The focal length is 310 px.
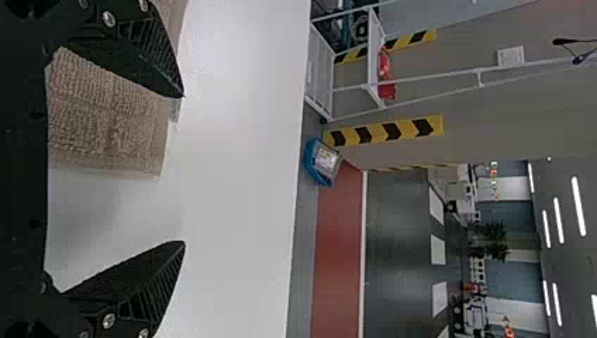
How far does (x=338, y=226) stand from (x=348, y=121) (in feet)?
2.63

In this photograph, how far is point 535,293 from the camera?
11214 mm

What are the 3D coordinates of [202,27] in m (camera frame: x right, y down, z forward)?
(-0.087, -0.121, 0.263)

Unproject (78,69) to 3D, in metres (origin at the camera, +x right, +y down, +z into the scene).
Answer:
(-0.131, -0.057, 0.177)

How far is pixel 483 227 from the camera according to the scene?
12211 mm

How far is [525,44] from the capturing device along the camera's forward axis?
166.6cm

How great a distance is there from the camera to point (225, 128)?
0.28m

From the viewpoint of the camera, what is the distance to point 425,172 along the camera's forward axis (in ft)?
19.88

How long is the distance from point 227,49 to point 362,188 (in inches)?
105.45

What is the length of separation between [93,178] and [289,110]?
228 millimetres

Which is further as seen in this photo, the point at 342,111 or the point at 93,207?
the point at 342,111

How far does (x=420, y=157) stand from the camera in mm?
2338

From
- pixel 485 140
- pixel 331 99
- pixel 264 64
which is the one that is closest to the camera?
pixel 264 64

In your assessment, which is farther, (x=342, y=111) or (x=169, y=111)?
(x=342, y=111)

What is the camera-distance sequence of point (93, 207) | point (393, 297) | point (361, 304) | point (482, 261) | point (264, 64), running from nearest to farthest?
point (93, 207) < point (264, 64) < point (361, 304) < point (393, 297) < point (482, 261)

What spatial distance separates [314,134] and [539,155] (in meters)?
1.57

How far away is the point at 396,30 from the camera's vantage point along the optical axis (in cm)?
230.6

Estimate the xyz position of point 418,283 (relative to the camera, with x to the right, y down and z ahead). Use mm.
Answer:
(1816, 1821, 4768)

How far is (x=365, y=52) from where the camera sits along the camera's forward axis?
2202 mm

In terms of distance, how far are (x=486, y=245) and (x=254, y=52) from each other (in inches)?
560.50

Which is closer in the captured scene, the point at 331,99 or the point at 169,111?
the point at 169,111

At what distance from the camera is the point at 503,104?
1.64m

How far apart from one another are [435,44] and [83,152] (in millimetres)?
2180
